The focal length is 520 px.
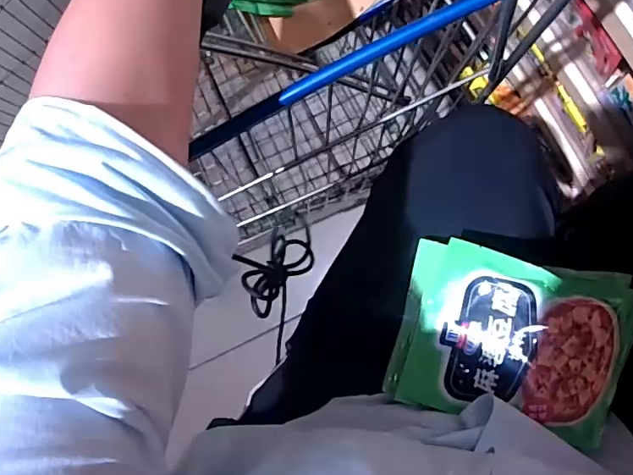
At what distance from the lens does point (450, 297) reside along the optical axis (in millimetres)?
347

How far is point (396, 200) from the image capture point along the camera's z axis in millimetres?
427

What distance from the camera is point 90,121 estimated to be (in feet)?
0.58

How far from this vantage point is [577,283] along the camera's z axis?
12.62 inches

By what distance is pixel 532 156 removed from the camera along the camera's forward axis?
0.41m

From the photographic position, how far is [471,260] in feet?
1.12

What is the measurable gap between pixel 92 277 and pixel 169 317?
1.54 inches

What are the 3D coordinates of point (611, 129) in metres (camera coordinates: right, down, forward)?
(0.379, -0.133, 0.580)

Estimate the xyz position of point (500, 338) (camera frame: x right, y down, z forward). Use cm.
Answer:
(12.4, 7.1, 33.4)

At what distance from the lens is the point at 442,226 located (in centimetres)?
39.3

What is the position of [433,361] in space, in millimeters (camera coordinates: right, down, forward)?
(80, 88, 350)

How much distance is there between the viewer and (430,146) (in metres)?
0.43

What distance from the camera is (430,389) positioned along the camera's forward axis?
34.8 centimetres
